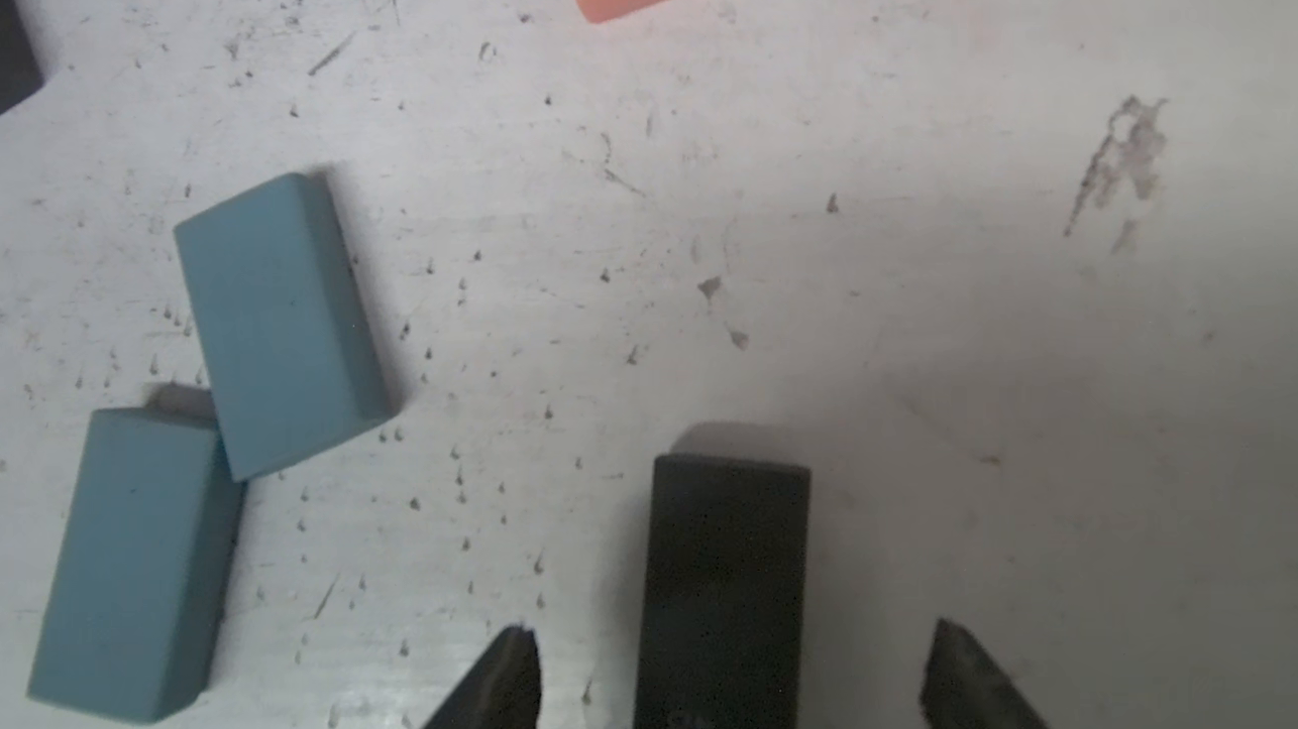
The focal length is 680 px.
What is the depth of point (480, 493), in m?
0.12
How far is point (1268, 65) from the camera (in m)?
0.12
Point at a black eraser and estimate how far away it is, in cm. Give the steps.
Position in the image: (722, 567)
Endpoints: (641, 620), (801, 632)
Apparent span = √((801 - 641)² + (632 - 620)²) = 160 px
True span ≈ 2.5 cm
Distance from the camera = focal length · true span / apparent span = 680 · 2.5 / 160 = 10.6 cm
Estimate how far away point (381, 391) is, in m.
0.12
